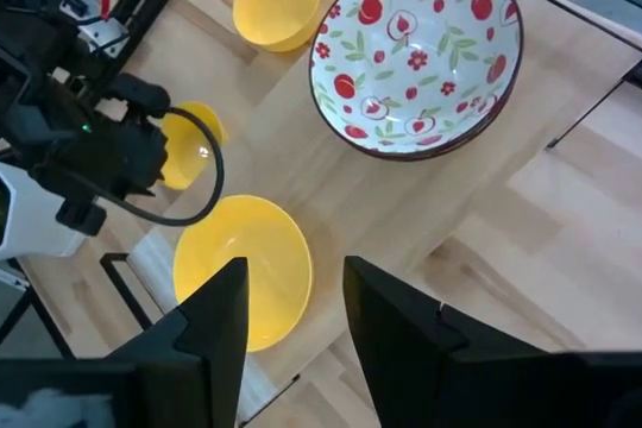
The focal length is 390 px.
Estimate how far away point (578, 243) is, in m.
0.367
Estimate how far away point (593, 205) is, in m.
0.365
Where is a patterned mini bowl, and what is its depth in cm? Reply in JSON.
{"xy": [416, 58], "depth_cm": 26.7}
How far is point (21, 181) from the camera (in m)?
0.528
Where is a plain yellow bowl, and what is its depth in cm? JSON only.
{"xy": [250, 231], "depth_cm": 33.0}
